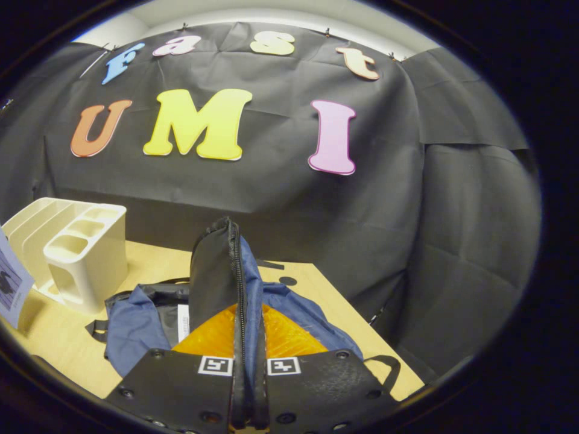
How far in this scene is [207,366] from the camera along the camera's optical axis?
5.1 centimetres

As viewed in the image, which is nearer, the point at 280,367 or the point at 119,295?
the point at 280,367

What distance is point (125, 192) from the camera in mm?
514

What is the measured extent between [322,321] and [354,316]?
18.1 centimetres

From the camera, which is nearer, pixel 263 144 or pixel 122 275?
pixel 122 275

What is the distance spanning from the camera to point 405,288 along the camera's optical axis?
66.8 cm

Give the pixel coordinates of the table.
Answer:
[58,337]

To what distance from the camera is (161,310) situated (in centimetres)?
27.8

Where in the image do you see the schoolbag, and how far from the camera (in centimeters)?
[130, 328], 19.0 centimeters

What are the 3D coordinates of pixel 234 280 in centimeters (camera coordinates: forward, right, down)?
(13.6, -4.0, 5.3)

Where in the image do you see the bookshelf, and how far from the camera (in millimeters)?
(85,259), 173 millimeters

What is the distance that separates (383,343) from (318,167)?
0.592 m

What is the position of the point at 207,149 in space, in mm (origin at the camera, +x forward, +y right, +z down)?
(572, -250, -256)

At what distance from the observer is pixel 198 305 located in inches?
5.65

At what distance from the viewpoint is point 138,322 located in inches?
8.38

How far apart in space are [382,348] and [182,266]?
0.598m

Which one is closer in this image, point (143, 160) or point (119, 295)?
point (119, 295)

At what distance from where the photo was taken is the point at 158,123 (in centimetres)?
52.1

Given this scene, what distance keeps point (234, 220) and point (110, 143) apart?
2.011 feet

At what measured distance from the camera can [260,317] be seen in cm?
11.0
